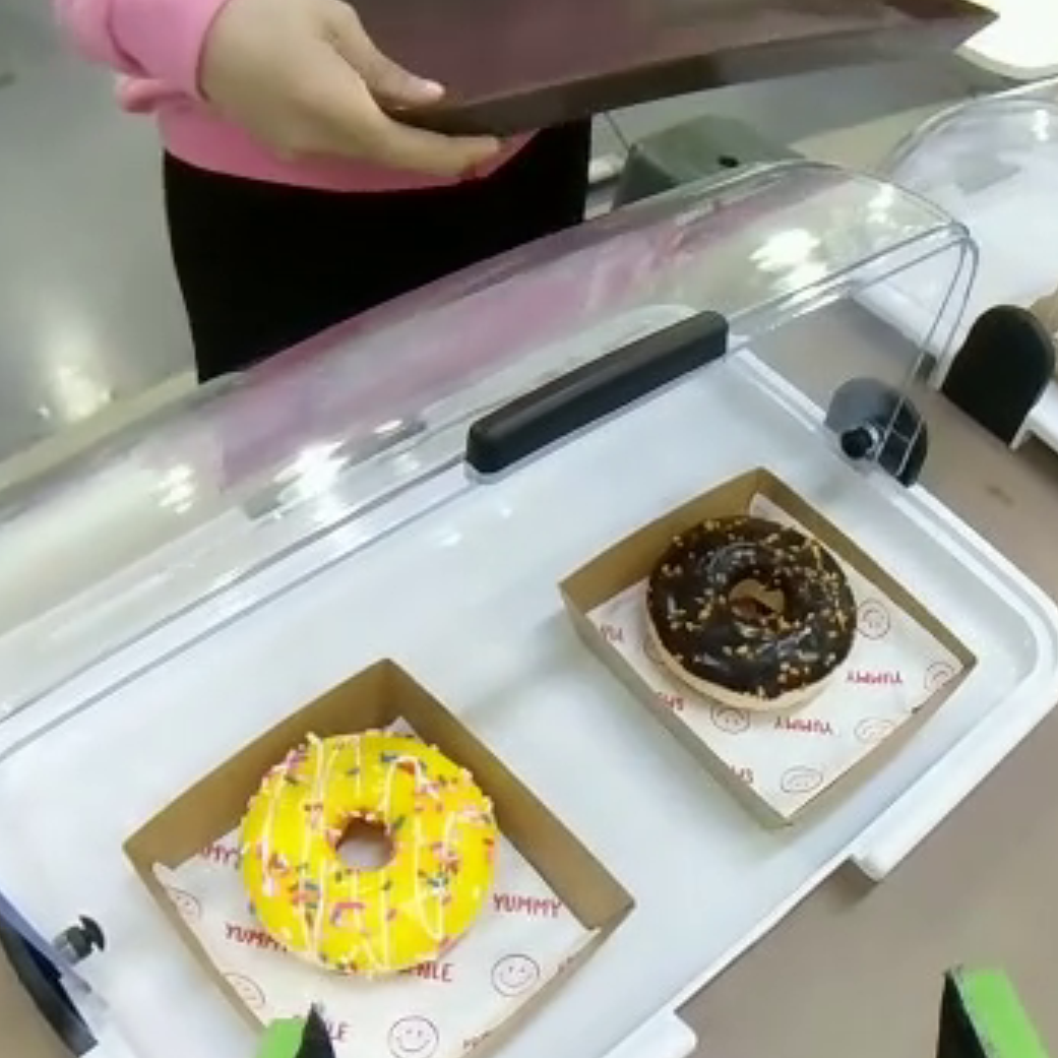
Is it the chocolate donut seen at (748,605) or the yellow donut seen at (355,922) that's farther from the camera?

the chocolate donut

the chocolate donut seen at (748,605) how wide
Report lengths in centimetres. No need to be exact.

9 cm

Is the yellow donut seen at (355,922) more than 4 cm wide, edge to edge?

yes

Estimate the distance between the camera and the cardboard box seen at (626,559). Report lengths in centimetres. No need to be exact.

48 cm

